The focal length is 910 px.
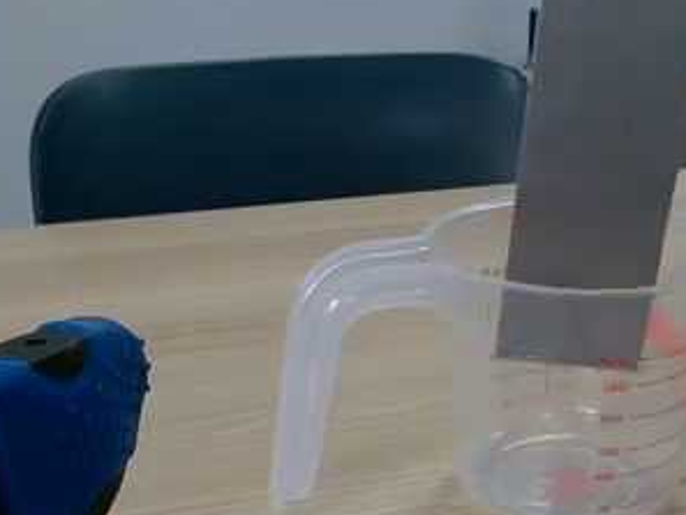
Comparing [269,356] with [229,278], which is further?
[229,278]

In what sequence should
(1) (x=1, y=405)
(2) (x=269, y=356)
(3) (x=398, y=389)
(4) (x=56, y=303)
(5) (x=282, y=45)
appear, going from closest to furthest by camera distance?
(1) (x=1, y=405) < (3) (x=398, y=389) < (2) (x=269, y=356) < (4) (x=56, y=303) < (5) (x=282, y=45)

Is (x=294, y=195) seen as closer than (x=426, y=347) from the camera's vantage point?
No

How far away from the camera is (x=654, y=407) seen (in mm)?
249

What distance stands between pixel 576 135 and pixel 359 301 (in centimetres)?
7.7

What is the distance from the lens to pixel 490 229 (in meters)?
0.308

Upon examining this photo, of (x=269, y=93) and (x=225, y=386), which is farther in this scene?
(x=269, y=93)

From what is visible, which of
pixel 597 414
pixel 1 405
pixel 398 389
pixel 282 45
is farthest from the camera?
pixel 282 45

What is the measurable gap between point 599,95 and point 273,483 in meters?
0.151

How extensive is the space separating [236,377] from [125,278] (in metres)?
0.151

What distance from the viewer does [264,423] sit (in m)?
0.350

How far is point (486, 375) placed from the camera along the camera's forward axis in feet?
0.831

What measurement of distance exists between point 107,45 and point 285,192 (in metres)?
0.874

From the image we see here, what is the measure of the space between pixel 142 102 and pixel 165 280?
286 mm

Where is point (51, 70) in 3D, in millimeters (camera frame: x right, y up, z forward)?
(-454, 289, 1519)

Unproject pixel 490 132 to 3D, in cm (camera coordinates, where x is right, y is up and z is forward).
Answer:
(12.9, 10.7, 79.8)

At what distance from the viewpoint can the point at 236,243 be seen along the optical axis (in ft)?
1.869

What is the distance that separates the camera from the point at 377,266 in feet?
0.886

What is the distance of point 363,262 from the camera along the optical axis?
0.272 meters

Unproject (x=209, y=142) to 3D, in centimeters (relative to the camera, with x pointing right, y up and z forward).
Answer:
(-10.7, 9.1, 76.4)

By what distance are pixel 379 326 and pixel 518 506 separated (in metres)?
0.173

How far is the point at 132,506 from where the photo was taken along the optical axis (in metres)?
0.300

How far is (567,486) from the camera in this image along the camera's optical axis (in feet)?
0.855
